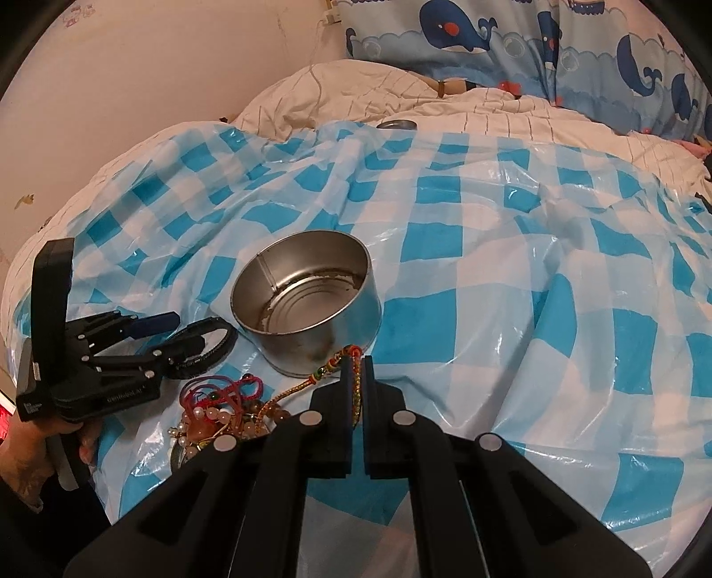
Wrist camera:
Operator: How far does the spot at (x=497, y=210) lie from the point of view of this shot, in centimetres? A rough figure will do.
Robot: 27 centimetres
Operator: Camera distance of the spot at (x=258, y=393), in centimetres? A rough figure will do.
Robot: 17 centimetres
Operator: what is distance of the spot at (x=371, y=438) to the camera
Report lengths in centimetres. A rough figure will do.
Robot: 7 centimetres
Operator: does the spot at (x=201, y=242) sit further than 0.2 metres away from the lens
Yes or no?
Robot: Yes
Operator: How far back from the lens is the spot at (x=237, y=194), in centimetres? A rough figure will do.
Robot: 38 centimetres
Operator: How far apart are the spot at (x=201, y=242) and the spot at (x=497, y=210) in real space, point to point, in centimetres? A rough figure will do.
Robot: 36 centimetres
